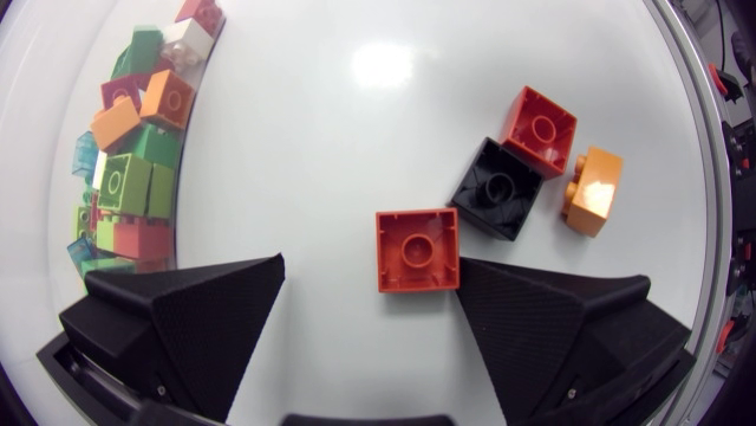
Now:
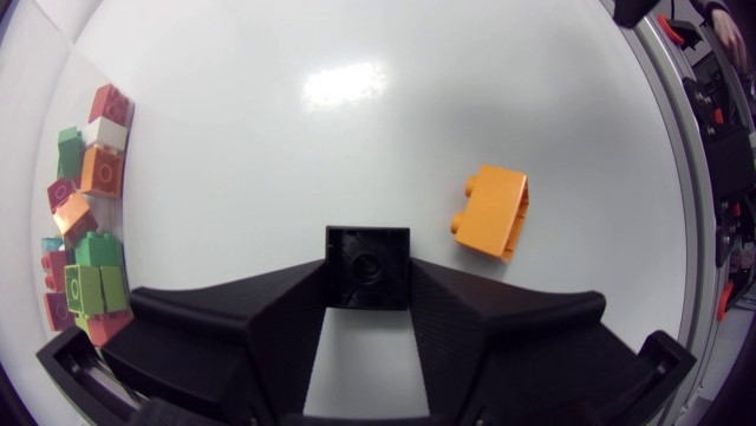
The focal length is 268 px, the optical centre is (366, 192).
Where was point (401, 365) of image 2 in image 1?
hidden
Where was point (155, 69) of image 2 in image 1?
out of view
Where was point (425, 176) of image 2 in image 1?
hidden
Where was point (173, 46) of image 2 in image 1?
out of view
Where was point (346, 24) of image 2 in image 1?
out of view
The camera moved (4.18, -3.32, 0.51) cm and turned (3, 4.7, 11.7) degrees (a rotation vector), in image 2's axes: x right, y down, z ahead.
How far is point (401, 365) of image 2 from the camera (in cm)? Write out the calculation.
In image 1: hidden, so can't triangulate
Depth by eye ≈ 10.8 cm
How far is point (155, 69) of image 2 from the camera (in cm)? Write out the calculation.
In image 1: out of view, so can't triangulate
Depth by eye ≈ 15.6 cm
